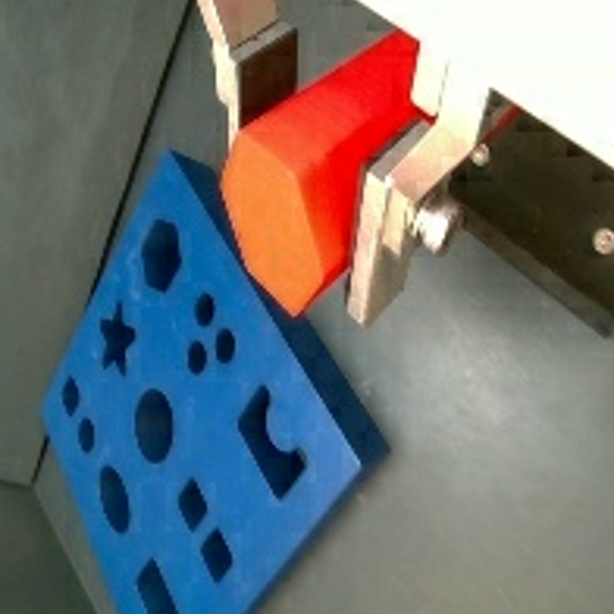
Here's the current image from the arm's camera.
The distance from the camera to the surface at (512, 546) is 289 millimeters.
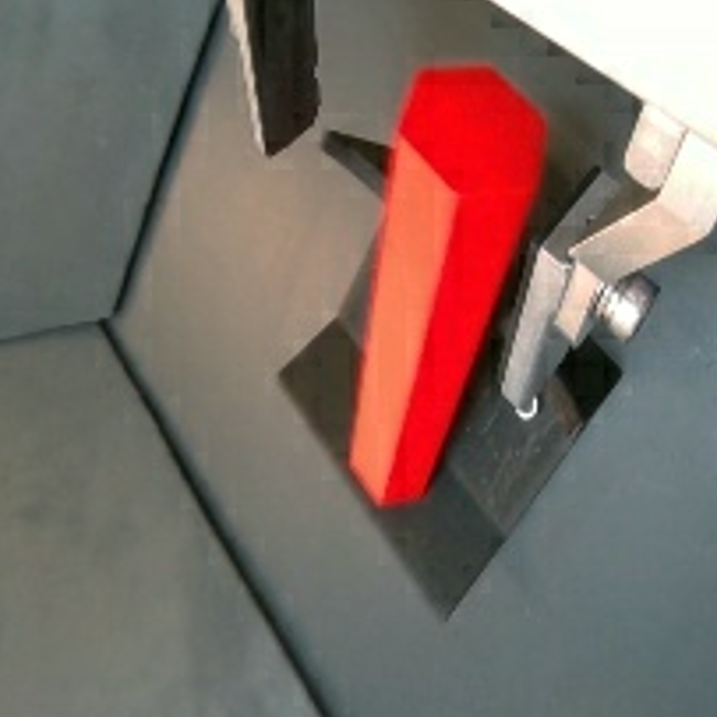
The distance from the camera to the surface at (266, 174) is 321 millimeters.
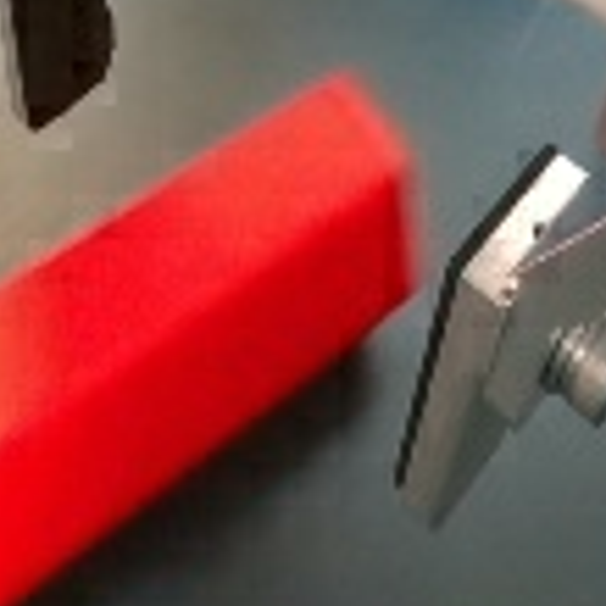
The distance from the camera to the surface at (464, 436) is 128 millimeters.
